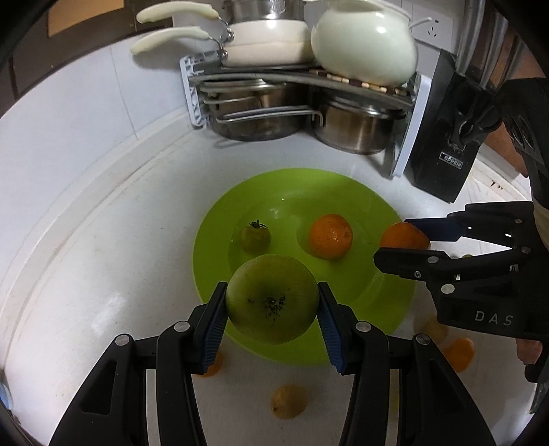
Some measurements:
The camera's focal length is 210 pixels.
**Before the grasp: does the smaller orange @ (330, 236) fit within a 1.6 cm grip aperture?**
Nope.

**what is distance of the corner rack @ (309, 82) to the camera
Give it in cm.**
22.5 cm.

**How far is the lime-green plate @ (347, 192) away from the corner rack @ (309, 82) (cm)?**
15.6 cm.

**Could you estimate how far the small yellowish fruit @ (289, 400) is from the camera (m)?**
0.109 m.

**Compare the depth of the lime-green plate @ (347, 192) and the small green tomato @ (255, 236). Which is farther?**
The lime-green plate.

